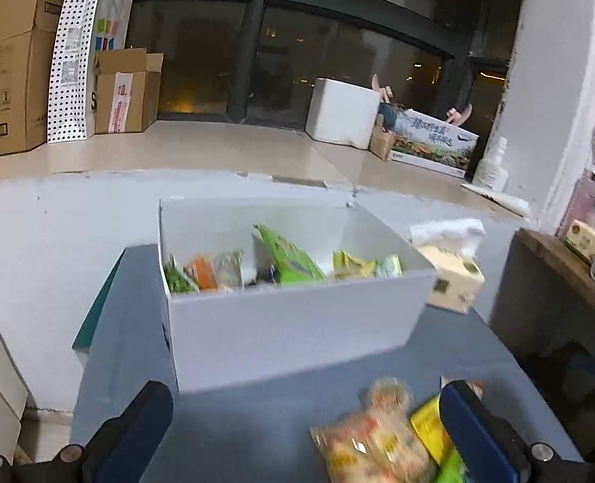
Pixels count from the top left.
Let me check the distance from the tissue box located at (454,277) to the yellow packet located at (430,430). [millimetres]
266
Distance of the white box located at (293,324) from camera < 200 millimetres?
no
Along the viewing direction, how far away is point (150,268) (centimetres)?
45.1
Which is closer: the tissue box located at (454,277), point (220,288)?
point (220,288)
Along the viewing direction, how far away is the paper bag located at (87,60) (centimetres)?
53.0
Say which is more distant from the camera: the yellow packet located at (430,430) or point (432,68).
point (432,68)
